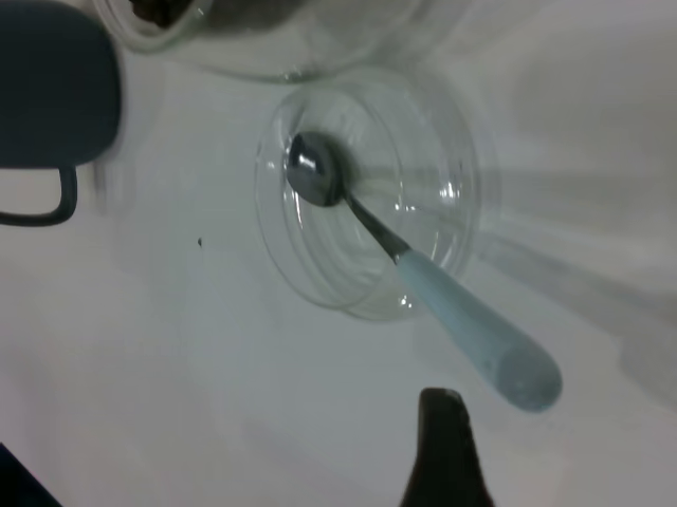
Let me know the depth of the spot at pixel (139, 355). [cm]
40.5 centimeters
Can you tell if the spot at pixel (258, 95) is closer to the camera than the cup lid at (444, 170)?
no
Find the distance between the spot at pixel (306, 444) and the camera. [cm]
28.4 centimeters
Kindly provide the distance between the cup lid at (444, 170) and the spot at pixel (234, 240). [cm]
12.9 centimeters
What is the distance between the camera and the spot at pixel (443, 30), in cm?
19.5 centimeters
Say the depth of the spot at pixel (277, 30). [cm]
25.2 centimeters
